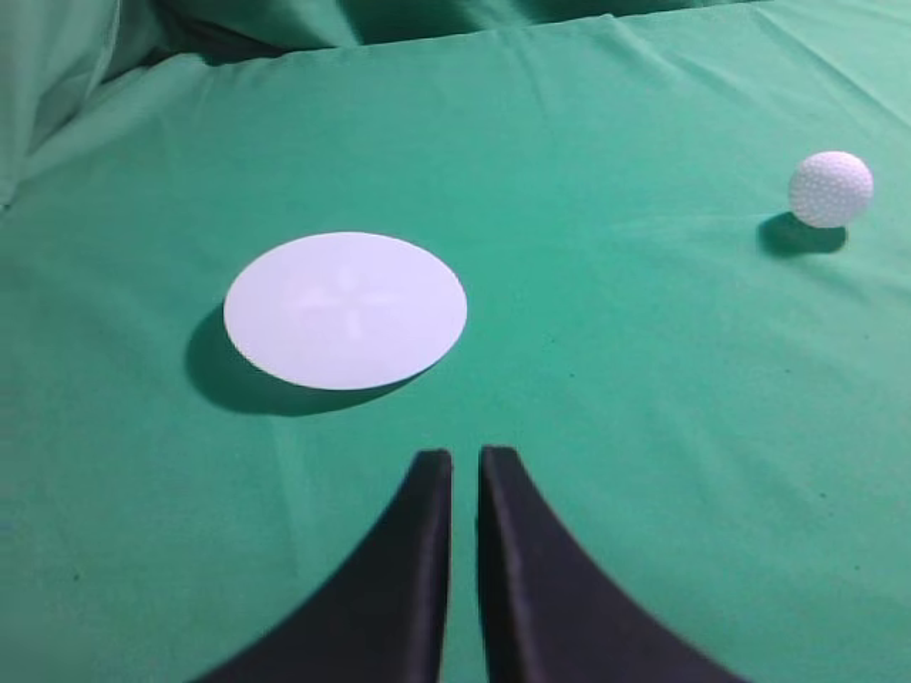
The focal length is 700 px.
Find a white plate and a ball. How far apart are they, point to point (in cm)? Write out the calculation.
White plate: pixel (345, 310), depth ≈ 34.7 cm
Ball: pixel (829, 188), depth ≈ 35.2 cm
Difference across the image ≈ 24.9 cm
Depth difference = 35.2 - 34.7 = 0.5 cm
Distance = sqrt(difference across the image^2 + depth difference^2) = sqrt(24.9^2 + 0.5^2) = 24.9 cm
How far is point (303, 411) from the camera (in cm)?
30.5
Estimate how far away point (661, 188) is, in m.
0.423
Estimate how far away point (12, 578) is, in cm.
25.2
